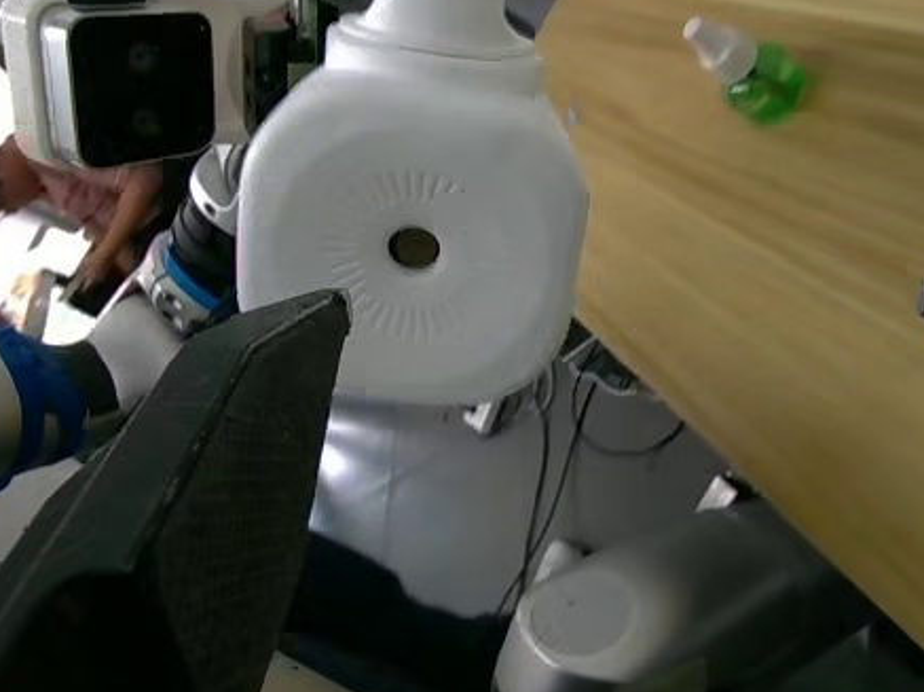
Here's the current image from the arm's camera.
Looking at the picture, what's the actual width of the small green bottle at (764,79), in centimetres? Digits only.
3.7
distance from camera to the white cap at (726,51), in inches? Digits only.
17.9
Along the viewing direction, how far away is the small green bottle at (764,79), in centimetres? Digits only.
47.1
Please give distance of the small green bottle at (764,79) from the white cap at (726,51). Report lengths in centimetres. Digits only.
3.2
